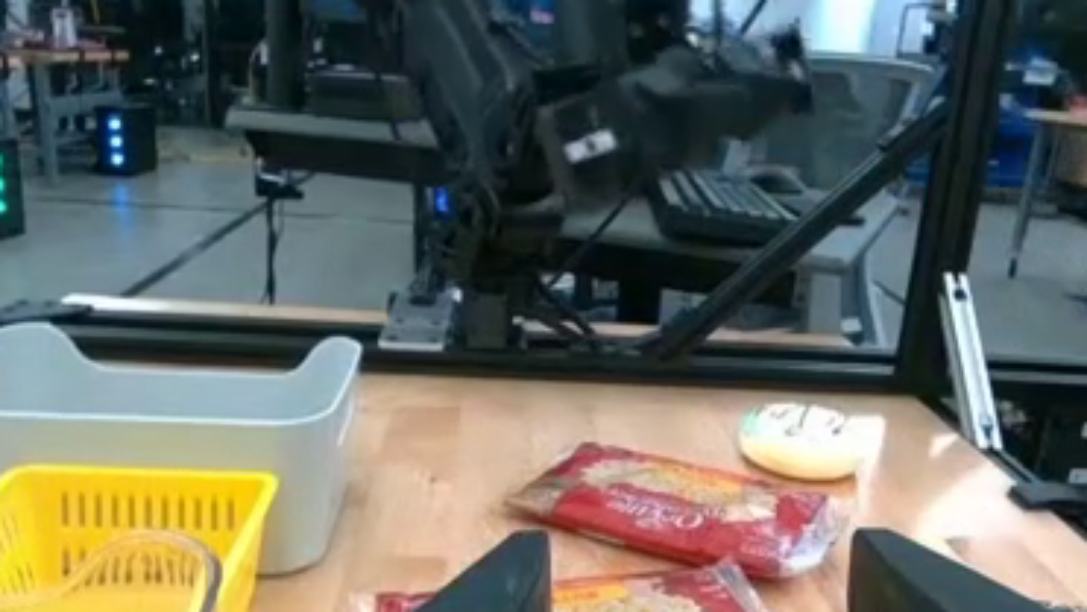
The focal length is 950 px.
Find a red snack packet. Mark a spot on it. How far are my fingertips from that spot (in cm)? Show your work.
Where the fingertips would meet: pixel (696, 563), depth: about 11.0 cm
Red snack packet: pixel (689, 513), depth: about 51.1 cm
Forward = object depth - fingertip depth = 51.1 - 11.0 = 40.1 cm
Right of the fingertips: about 3.4 cm
Down from the fingertips: about 4.3 cm
Distance = sqrt(forward^2 + right^2 + down^2) = sqrt(40.1^2 + 3.4^2 + 4.3^2) = 40.5 cm
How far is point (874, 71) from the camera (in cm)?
169.3
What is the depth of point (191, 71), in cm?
494.0
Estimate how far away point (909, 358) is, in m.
0.78
